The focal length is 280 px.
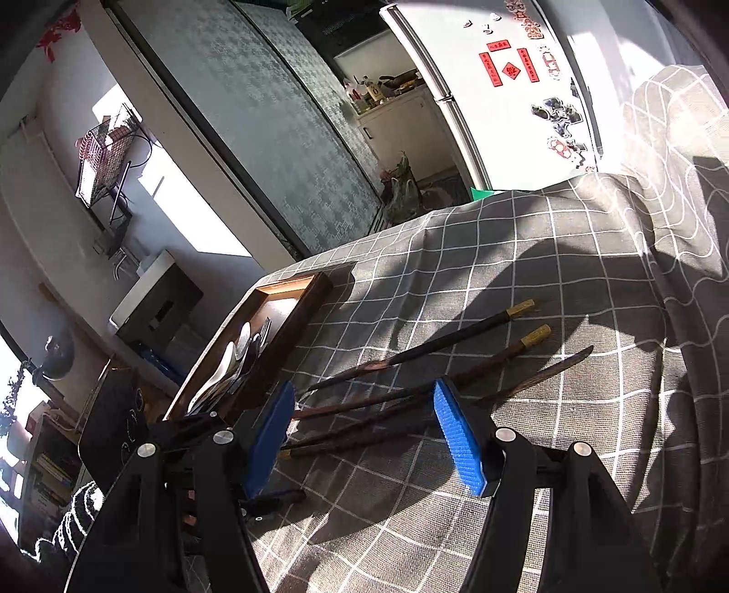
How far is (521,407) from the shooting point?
13.7cm

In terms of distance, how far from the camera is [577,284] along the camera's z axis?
16.4cm

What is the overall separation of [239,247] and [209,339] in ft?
2.455

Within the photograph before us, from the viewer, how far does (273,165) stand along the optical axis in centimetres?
98.2

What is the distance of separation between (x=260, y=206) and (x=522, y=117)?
87.2 centimetres

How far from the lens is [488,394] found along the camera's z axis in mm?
156

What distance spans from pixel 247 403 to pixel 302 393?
68 millimetres

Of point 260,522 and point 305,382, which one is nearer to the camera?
point 260,522

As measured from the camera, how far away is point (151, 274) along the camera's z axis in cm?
80.4

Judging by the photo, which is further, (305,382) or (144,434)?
(305,382)

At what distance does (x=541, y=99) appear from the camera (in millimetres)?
445

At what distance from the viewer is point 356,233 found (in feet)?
4.655

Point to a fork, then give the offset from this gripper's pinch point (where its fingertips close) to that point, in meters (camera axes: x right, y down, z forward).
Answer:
(264, 330), offset (-0.123, -0.009, 0.202)

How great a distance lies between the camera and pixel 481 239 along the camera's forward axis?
26.2 centimetres

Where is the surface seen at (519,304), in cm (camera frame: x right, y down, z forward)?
(11.4, -0.2, 18.2)

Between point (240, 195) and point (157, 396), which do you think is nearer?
point (240, 195)

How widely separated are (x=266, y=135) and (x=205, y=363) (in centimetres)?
101.9

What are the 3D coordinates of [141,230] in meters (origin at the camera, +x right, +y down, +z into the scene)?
(-0.876, -0.304, 0.812)
